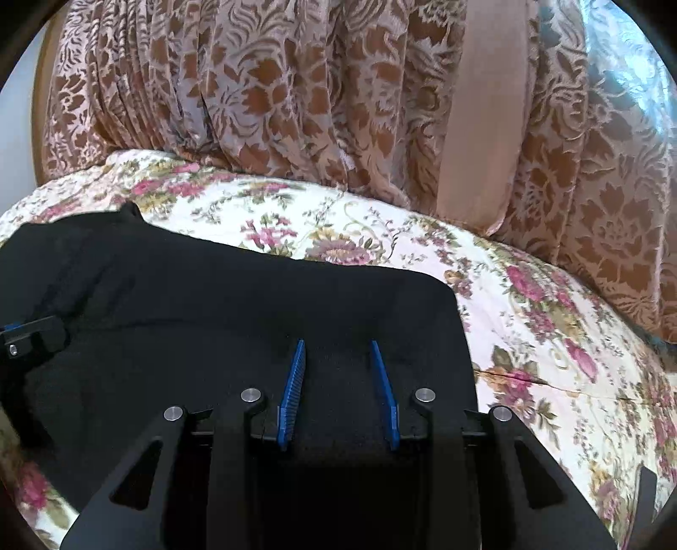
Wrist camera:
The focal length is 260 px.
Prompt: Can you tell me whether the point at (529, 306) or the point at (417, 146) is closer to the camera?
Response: the point at (529, 306)

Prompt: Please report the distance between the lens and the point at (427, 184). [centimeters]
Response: 39.0 centimetres

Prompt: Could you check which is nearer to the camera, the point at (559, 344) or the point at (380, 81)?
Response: the point at (559, 344)

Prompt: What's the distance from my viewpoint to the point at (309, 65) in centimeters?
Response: 27.6 centimetres

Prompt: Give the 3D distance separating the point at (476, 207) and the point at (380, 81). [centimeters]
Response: 22.4 centimetres

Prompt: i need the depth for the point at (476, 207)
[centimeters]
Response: 33.5 centimetres

